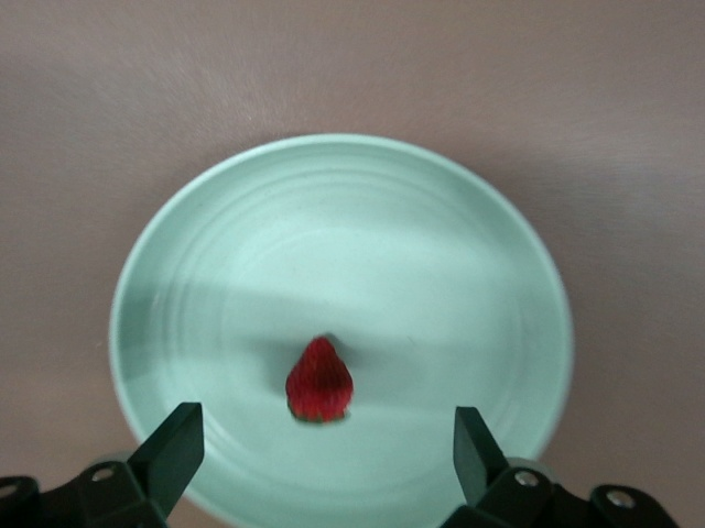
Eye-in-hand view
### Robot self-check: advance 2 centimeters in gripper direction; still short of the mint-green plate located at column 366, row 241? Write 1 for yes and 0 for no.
1

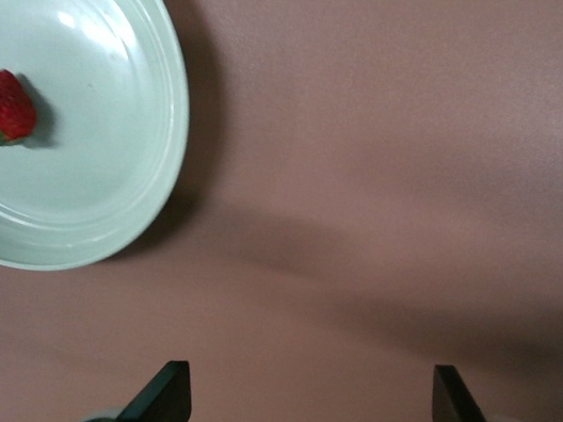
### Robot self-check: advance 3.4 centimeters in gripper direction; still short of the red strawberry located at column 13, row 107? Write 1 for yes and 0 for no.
1

